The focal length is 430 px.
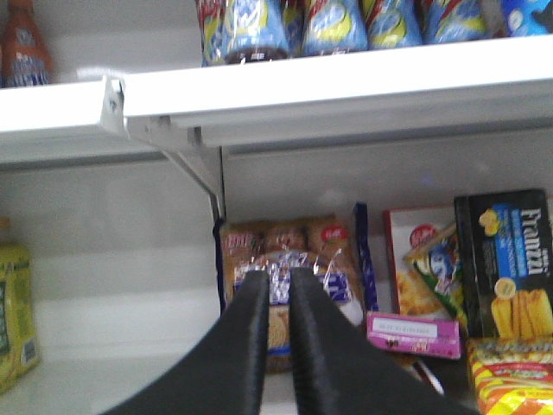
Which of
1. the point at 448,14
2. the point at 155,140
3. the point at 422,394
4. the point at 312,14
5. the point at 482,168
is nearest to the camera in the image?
the point at 422,394

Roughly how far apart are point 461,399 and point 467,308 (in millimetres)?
116

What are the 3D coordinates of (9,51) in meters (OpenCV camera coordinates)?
(-0.324, -0.174, 0.522)

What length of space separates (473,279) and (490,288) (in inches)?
0.79

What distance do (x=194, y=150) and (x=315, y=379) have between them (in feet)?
1.31

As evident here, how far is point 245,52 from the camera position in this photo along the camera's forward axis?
12.61 inches

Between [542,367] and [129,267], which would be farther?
[129,267]

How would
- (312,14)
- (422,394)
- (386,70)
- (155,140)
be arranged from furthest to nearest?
(312,14)
(155,140)
(386,70)
(422,394)

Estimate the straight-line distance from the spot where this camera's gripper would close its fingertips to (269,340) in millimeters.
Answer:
413

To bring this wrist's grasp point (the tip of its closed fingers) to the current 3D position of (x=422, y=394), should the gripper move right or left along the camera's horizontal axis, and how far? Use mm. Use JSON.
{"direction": "right", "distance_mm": 21}

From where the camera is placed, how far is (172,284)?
0.62 meters

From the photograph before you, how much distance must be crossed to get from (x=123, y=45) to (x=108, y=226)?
0.847 feet

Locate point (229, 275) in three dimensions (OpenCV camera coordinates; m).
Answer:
(-0.060, 0.104, 0.547)

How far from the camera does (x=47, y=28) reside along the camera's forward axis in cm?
60.5

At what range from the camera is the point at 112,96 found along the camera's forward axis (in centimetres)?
26.2

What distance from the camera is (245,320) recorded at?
88mm

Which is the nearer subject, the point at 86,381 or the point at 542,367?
the point at 542,367

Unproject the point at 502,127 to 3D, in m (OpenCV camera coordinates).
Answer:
(0.307, -0.091, 0.584)

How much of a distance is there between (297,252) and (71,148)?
11.24 inches

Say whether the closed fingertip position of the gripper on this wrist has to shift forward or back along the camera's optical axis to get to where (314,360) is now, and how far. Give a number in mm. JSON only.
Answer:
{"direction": "back", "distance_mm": 40}

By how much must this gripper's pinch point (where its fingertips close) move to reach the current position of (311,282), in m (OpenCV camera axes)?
(0.009, -0.008, -0.014)

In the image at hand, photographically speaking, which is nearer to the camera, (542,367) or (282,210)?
(542,367)

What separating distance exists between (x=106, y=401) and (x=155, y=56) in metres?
0.44

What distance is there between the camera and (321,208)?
60.5cm

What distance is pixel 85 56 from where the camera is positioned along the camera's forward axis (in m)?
0.60

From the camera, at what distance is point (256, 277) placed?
0.354 ft

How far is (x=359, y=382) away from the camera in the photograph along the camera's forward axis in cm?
6.6
